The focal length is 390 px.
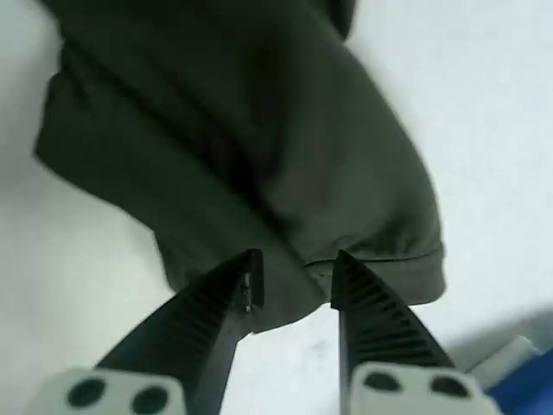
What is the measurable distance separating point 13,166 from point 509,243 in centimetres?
23.1

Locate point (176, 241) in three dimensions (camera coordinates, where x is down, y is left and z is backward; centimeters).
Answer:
(1.5, 5.0, -17.8)

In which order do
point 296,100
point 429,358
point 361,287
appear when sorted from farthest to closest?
point 296,100 > point 361,287 > point 429,358

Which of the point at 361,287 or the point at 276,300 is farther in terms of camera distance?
the point at 276,300

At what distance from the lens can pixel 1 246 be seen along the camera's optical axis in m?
0.18

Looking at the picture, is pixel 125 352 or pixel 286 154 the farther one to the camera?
pixel 286 154

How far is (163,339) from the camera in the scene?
90 mm

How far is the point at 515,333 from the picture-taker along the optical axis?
0.686 ft

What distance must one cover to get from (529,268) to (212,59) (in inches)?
7.07

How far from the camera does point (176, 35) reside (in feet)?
0.49

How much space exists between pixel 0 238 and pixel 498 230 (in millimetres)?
236

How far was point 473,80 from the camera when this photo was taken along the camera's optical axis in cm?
16.4

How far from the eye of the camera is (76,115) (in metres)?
0.16

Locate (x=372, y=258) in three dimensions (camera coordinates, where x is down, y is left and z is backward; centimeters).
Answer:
(2.3, -3.9, -17.5)

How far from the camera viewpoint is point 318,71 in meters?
0.15

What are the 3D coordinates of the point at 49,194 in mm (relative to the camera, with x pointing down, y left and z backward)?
(-6, 106, -176)

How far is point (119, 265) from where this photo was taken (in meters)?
0.19

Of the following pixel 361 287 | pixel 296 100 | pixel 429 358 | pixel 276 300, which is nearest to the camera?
pixel 429 358

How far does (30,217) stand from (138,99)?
7.7cm

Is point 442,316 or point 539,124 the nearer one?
point 539,124

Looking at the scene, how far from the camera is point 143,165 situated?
167 mm

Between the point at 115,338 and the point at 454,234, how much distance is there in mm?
179

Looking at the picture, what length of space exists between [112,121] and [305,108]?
0.08m
